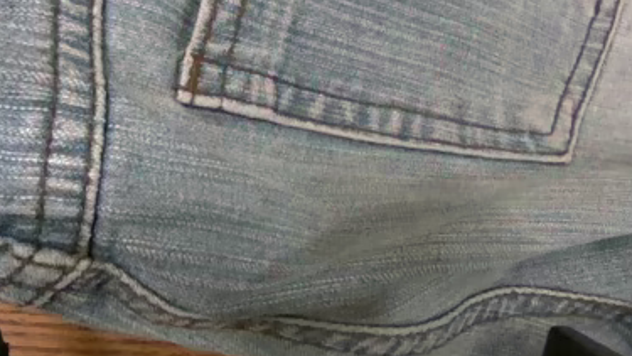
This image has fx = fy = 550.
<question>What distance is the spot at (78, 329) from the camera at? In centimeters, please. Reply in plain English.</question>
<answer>Depth: 12.6 cm.</answer>
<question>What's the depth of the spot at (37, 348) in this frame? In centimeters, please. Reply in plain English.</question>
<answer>I'd say 12.2 cm.</answer>
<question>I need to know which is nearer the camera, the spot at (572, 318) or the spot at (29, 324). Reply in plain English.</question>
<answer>The spot at (29, 324) is closer.</answer>
